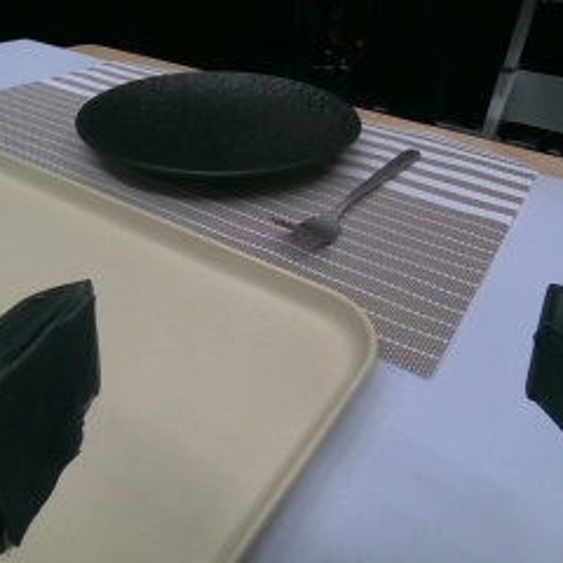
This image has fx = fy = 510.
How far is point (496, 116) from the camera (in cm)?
155.4
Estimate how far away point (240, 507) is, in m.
0.16
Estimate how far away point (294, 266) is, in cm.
26.9
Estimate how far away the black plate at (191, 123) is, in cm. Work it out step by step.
True size ≈ 20.2 cm
Opposite edges: (76, 125), (360, 125)
Size in the image = 360 - 76 = 284 px
Distance = focal length · true size / size in the image = 510 · 20.2 / 284 = 36.3 cm
